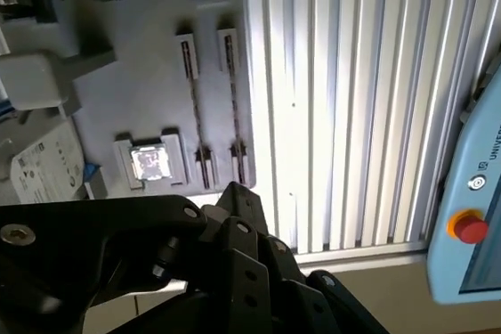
the red button real width (centimetres) ... 3.0
